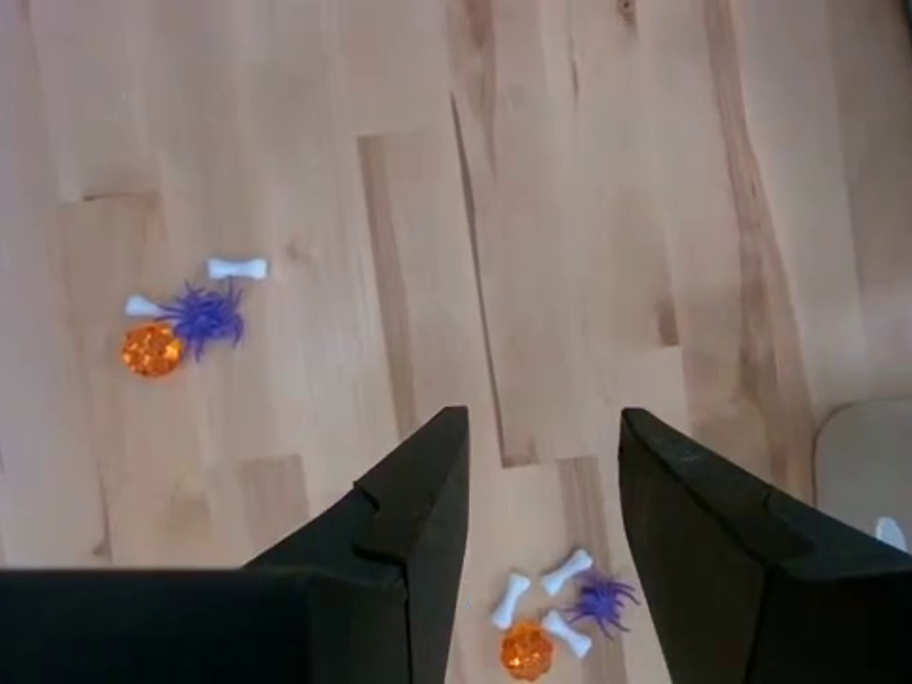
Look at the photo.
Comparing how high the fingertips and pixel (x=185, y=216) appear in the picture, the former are lower.
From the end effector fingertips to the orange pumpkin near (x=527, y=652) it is 21 cm.
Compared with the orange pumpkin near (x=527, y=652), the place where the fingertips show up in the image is higher.
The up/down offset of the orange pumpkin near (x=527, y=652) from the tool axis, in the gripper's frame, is 17 cm down.
